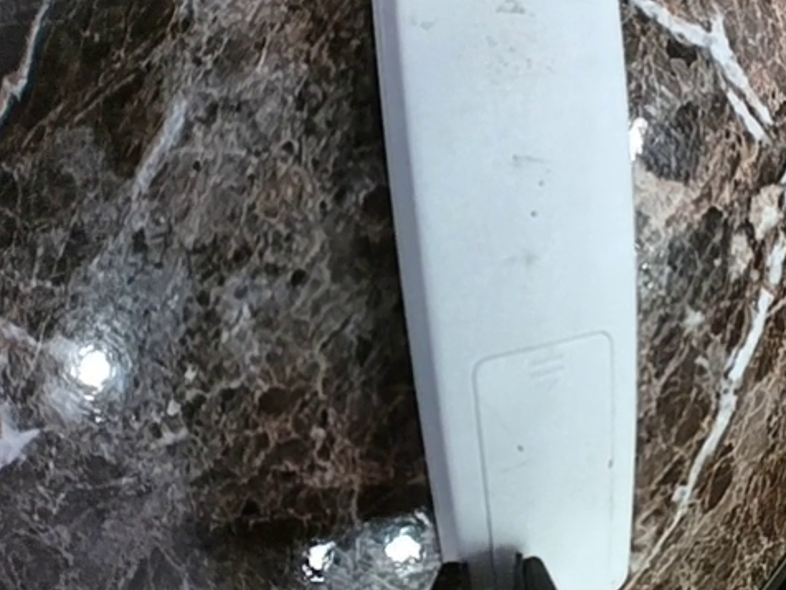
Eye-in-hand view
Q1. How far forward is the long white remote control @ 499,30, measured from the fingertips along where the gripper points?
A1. Close to 0.019 metres.

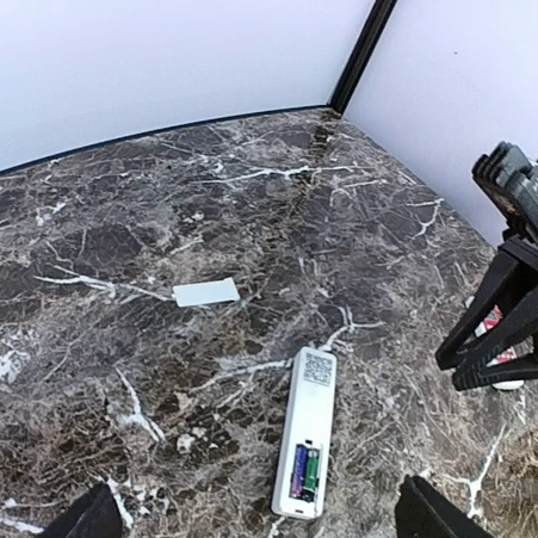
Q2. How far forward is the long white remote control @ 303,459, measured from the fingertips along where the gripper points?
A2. Close to 0.157 metres.

